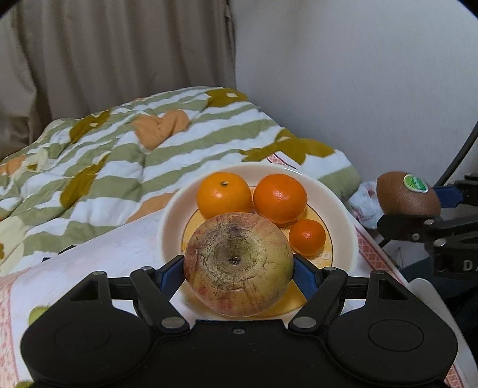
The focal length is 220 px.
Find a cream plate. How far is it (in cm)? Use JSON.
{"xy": [181, 218], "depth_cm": 23.9}
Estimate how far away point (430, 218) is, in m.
0.10
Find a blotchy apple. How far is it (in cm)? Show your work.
Position in the image: (238, 258)
Edge pixels: (183, 264), (292, 264)
Size in pixels = 292 - 183 = 109 px
Actual size ≈ 6.6 cm
Distance = focal length × actual size / size in pixels = 220 × 6.6 / 109 = 13.3 cm
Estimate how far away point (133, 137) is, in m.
0.63
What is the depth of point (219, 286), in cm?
11.9
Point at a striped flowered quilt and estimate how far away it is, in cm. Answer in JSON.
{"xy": [100, 171], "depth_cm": 54.0}
